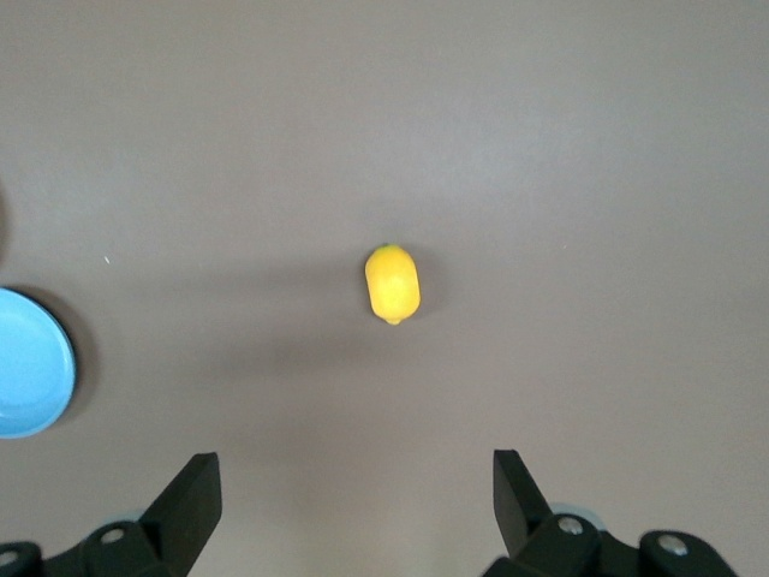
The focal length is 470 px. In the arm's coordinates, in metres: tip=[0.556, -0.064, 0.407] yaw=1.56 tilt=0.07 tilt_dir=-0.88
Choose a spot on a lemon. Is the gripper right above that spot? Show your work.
Lemon: at (391, 269)
Spot straight below the gripper: (391, 295)
Gap right in the image ≈ -0.001 m
Gap up in the image ≈ 0.027 m
Image right, in the arm's axes = (cos(yaw), sin(yaw)) = (cos(1.56), sin(1.56)) = (0.011, 1.000)
Image up, in the arm's axes = (-sin(yaw), cos(yaw)) = (-1.000, 0.011)
Move = gap right × image right + gap up × image up = -0.001 × (0.011, 1.000) + 0.027 × (-1.000, 0.011) = (-0.027, -0.001) m
New position = tip + move = (0.556, -0.064) + (-0.027, -0.001) = (0.529, -0.065) m
Distance to move = √((-0.027)² + (-0.001)²) = 0.027 m
Lined up (within 0.02 m)? 0.027 ≥ 0.02, so no
